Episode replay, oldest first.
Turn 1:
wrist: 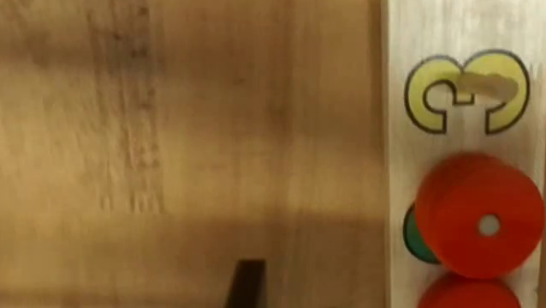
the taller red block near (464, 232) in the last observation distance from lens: 18.8 cm
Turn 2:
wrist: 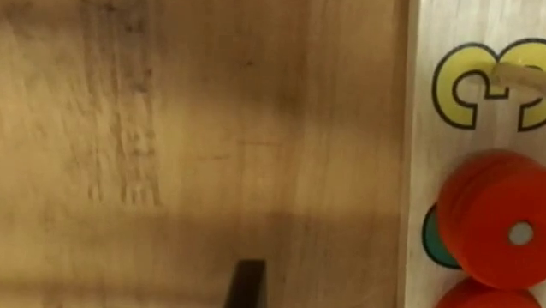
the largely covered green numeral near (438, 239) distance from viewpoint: 19.0 cm
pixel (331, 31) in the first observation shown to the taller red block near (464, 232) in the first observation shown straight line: 7.7 cm
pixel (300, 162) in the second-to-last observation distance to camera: 21.5 cm
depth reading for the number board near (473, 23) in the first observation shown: 19.6 cm
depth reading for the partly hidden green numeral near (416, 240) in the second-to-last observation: 21.0 cm
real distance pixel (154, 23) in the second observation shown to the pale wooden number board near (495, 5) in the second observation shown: 9.6 cm
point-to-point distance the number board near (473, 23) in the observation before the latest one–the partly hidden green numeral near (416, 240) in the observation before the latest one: 7.3 cm
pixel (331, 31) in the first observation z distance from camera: 20.7 cm
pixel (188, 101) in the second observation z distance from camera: 18.9 cm
